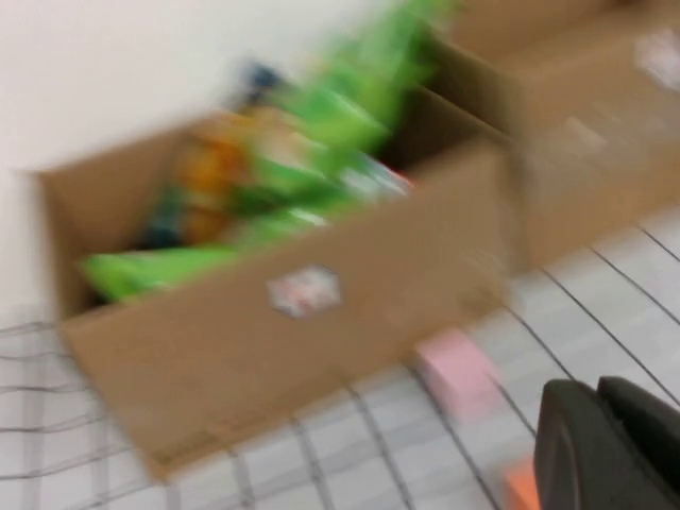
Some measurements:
Query: Which is at less depth: the point at 107,384 or the point at 672,395?
Result: the point at 107,384
Query: Give me the depth of the point at 250,335. A rough figure will do.
Result: 402 millimeters
Query: Any idea how far the point at 634,352 is from the point at 291,451? A rough figure will do.
Result: 258 millimeters
Query: At what distance from the camera does the point at 634,352 appear? A rough figure will do.
Result: 469 millimeters
Query: The point at 510,199 is how far from the point at 250,335? A rough figure will do.
Result: 200 millimeters
Query: Length of the straight line joining the point at 672,395 and the point at 271,312? A rough figure will do.
Result: 274 millimeters
